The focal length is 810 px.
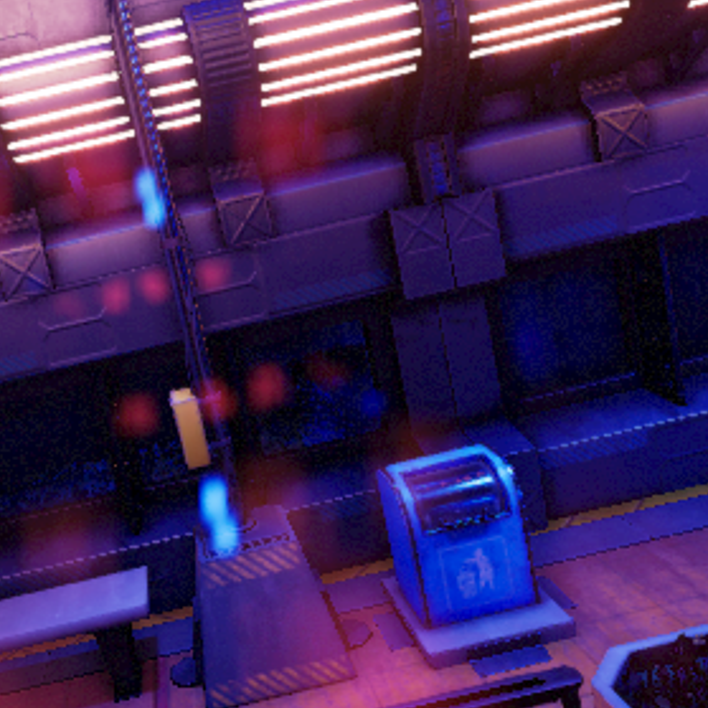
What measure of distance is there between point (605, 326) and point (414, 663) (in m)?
3.94

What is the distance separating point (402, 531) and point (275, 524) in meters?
0.91

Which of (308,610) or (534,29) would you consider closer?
(308,610)

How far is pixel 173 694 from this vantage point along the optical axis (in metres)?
5.86

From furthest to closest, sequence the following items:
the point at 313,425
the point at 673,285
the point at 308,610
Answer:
the point at 673,285
the point at 313,425
the point at 308,610

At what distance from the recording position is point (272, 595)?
18.7 ft

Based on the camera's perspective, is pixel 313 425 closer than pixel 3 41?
No

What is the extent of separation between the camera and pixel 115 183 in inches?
254

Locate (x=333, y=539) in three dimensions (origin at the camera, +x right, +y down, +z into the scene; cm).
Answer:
(-24, 163, 730)

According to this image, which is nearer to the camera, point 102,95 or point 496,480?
point 102,95

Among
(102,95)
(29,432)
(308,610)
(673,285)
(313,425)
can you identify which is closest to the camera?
(102,95)

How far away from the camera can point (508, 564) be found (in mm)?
6163

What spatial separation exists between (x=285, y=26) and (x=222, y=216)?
1551mm

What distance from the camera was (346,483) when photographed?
743 cm

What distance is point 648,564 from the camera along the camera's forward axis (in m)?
6.86

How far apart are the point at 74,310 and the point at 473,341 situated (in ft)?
11.8

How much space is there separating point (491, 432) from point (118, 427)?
11.0 ft

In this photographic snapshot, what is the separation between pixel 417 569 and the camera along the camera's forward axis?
5.98 meters

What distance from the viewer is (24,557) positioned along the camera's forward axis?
6829 mm

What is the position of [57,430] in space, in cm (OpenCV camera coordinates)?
(-278, 72, 720)

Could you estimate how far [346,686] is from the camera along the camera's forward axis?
5752mm

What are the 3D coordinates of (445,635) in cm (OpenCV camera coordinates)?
(57, 196, 599)

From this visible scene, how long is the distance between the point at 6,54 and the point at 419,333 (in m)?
4.26
